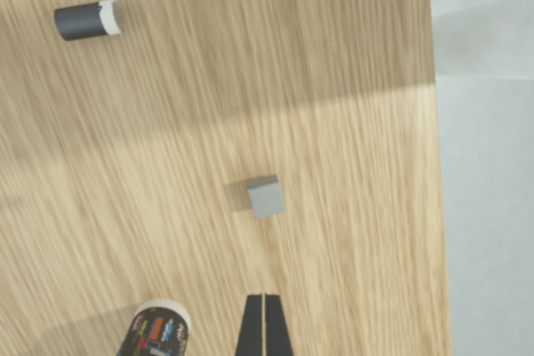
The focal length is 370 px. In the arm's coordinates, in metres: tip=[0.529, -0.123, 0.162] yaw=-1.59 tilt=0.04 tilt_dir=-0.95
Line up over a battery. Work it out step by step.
Battery: pixel (89, 20)
Spot straight below the gripper: (254, 167)
Error right in the picture ≈ -0.135 m
Error up in the picture ≈ 0.135 m
Picture right, in the arm's axes = (cos(yaw), sin(yaw)) = (cos(-1.59), sin(-1.59)) = (-0.019, -1.000)
Picture up, in the arm's axes = (-sin(yaw), cos(yaw)) = (1.000, -0.019)
Move = error right * picture right + error up * picture up = -0.135 * (-0.019, -1.000) + 0.135 * (1.000, -0.019) = (0.138, 0.132) m
Target = tip + move = (0.529, -0.123) + (0.138, 0.132) = (0.667, 0.009) m
Distance to move = sqrt(0.138^2 + 0.132^2) = 0.191 m
Lined up to begin with (within 0.02 m)? 0.191 >= 0.02, so no
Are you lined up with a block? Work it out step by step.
Block: pixel (266, 196)
Spot straight below the gripper: (254, 167)
Error right in the picture ≈ 0.010 m
Error up in the picture ≈ -0.021 m
Picture right, in the arm's axes = (cos(yaw), sin(yaw)) = (cos(-1.59), sin(-1.59)) = (-0.019, -1.000)
Picture up, in the arm's axes = (-sin(yaw), cos(yaw)) = (1.000, -0.019)
Move = error right * picture right + error up * picture up = 0.010 * (-0.019, -1.000) + (-0.021) * (1.000, -0.019) = (-0.021, -0.010) m
Target = tip + move = (0.529, -0.123) + (-0.021, -0.010) = (0.508, -0.133) m
Distance to move = sqrt((-0.021)^2 + (-0.010)^2) = 0.023 m
Lined up (within 0.02 m)? 0.023 >= 0.02, so no
